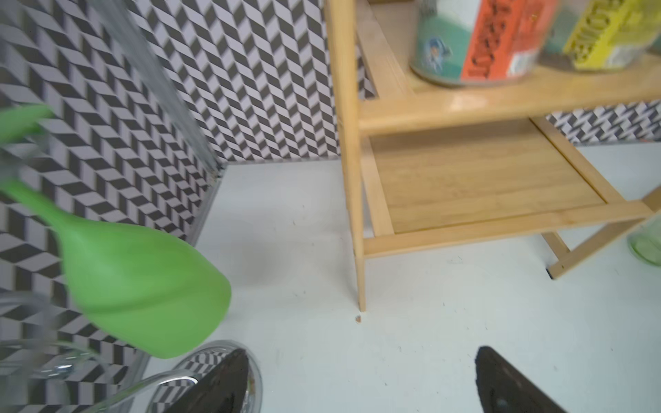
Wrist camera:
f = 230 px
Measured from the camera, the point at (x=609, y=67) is 14.2 centimetres away.
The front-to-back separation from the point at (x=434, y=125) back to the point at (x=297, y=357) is 20.6 centimetres.
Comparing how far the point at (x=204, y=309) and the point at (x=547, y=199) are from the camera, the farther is the point at (x=547, y=199).
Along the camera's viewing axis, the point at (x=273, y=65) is 43.6 centimetres out.
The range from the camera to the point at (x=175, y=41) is 41.0 centimetres.
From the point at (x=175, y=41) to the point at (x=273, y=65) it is 16.8 centimetres.
